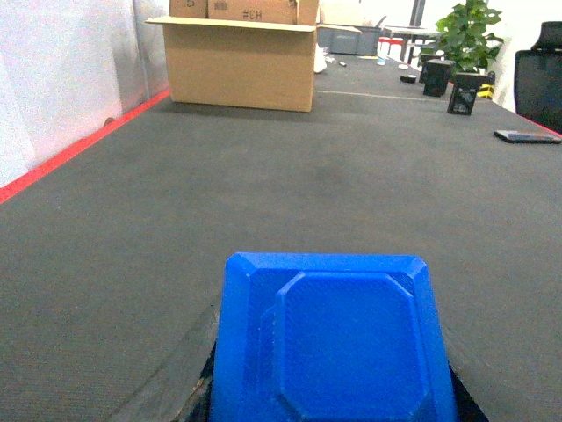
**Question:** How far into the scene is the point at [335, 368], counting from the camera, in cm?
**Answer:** Estimated at 6.5 centimetres.

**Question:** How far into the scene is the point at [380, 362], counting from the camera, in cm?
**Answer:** Estimated at 6.6 centimetres.

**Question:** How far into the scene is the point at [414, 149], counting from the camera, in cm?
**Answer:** Estimated at 89.8 centimetres.

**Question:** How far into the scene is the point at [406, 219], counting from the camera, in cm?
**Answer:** Estimated at 58.4 centimetres.

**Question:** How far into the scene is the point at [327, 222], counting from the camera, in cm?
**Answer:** Estimated at 56.1 centimetres.

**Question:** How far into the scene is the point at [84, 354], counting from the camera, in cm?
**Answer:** Estimated at 33.4 centimetres.

